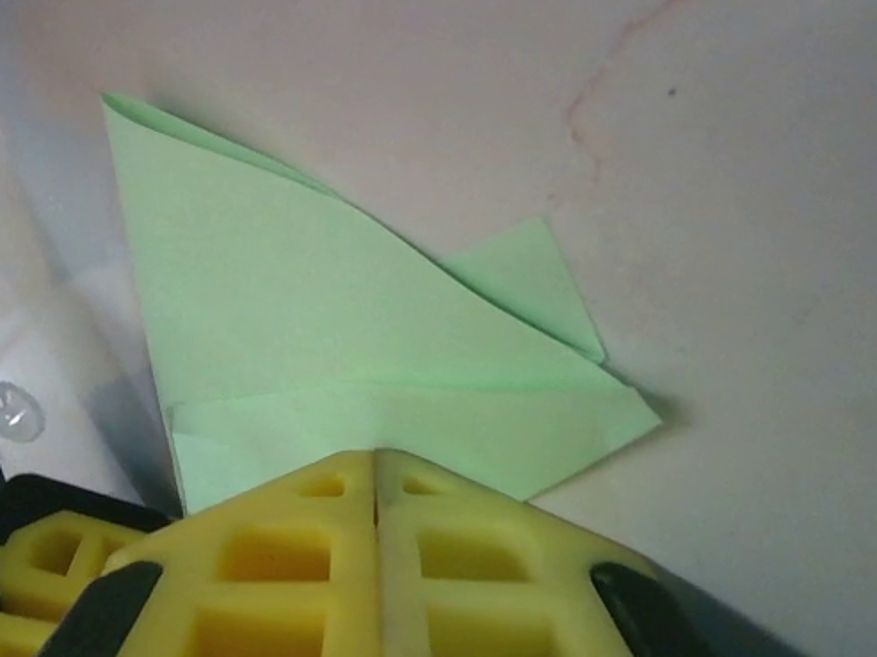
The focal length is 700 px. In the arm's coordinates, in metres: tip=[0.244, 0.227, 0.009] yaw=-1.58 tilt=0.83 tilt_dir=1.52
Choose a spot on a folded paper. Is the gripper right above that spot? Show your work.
Folded paper: pixel (337, 307)
Going straight down, the gripper lands at: (388, 478)
Error right in the image ~ -0.009 m
Error up in the image ~ 0.023 m
Image right, in the arm's axes = (cos(yaw), sin(yaw)) = (cos(-1.58), sin(-1.58)) = (-0.009, -1.000)
Image up, in the arm's axes = (-sin(yaw), cos(yaw)) = (1.000, -0.009)
Move = error right * image right + error up * image up = -0.009 * (-0.009, -1.000) + 0.023 * (1.000, -0.009) = (0.023, 0.009) m
New position = tip + move = (0.244, 0.227) + (0.023, 0.009) = (0.267, 0.236) m
Distance to move = sqrt(0.023**2 + 0.009**2) = 0.025 m
Lined up (within 0.02 m)? 0.025 >= 0.02, so no
